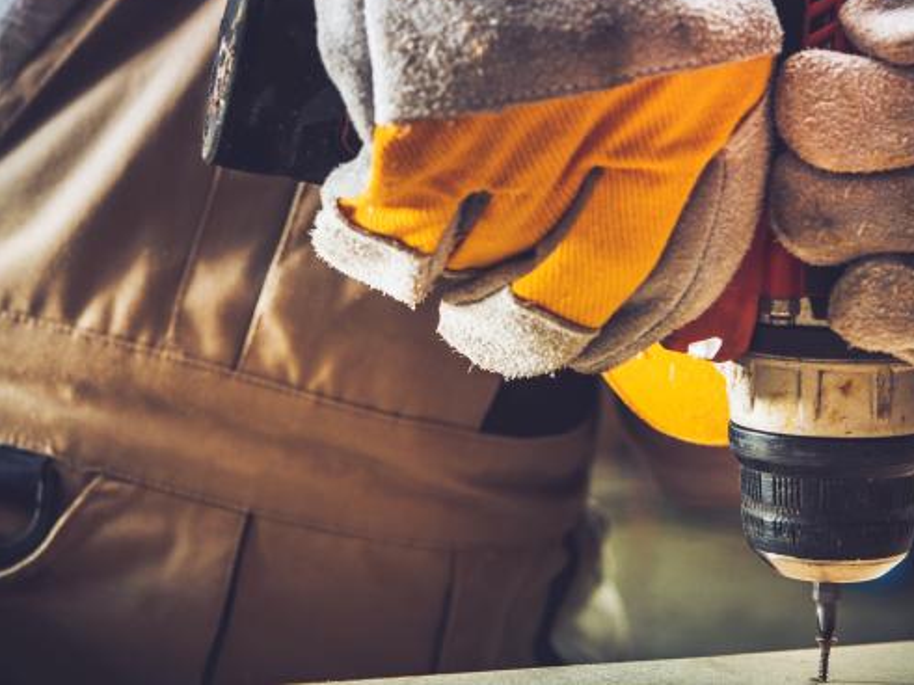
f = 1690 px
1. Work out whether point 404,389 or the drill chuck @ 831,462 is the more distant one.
Point 404,389.
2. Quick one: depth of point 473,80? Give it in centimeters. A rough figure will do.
Approx. 38 cm.
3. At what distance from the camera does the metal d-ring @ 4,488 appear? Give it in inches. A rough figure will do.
Approx. 20 in.
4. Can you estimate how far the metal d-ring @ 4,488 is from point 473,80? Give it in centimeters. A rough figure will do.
Approx. 22 cm.
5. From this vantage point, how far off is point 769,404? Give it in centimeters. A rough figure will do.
Approx. 45 cm.
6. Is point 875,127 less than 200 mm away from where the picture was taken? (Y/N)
N.
